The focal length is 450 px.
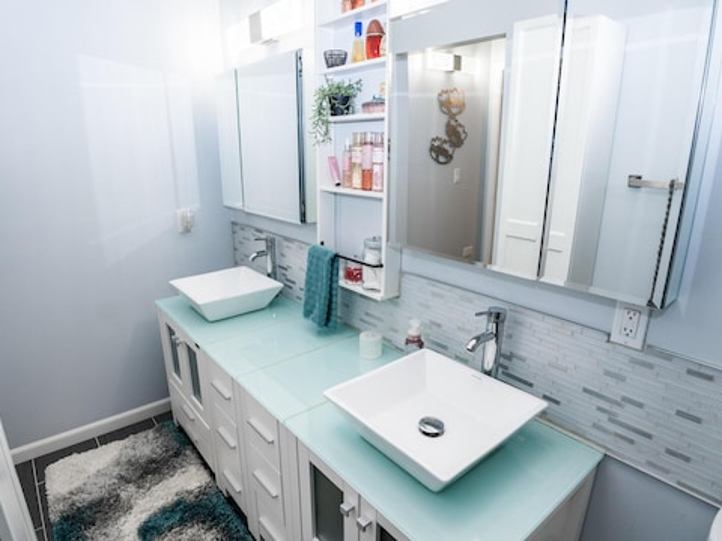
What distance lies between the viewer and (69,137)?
209 centimetres

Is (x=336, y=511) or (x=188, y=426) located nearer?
(x=336, y=511)

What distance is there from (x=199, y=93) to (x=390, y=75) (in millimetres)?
1417

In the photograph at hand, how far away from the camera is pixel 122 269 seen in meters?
2.37

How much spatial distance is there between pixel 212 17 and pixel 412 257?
1794mm

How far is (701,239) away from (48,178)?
248 cm

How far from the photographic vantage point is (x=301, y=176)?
1994 mm

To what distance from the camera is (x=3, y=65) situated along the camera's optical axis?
1883mm

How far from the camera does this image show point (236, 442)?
1.73 metres

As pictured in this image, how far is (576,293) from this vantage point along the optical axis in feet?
4.02

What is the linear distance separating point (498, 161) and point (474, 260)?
0.30 m

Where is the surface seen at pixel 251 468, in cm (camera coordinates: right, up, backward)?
(-41, -74, -166)

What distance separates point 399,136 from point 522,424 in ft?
3.14

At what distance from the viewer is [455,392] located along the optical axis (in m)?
1.44

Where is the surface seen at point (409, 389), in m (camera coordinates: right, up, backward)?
(0.16, -0.39, -1.48)

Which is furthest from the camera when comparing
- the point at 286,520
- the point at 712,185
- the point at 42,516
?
the point at 42,516

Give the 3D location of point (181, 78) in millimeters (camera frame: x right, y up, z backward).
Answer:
(-957, 1017, -2347)

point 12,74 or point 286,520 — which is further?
point 12,74

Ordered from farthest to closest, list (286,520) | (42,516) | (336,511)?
(42,516) > (286,520) > (336,511)

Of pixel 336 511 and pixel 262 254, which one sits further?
pixel 262 254

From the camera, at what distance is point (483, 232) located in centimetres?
137

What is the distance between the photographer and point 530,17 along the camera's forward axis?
1.15 m

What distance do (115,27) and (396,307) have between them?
1898 mm
